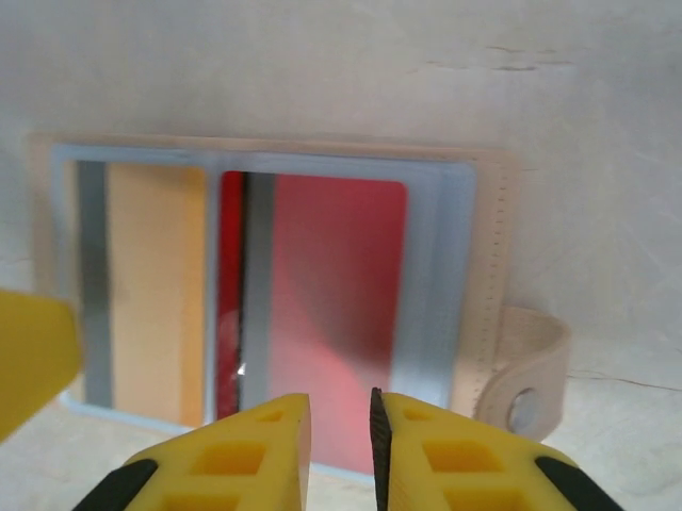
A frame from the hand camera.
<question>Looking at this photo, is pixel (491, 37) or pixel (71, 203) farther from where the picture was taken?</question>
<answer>Pixel (71, 203).</answer>
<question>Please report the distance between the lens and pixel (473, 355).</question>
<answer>Roughly 0.116 m.</answer>
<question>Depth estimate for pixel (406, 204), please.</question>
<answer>Roughly 0.111 m.</answer>
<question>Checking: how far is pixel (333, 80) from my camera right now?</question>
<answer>Roughly 0.119 m.</answer>
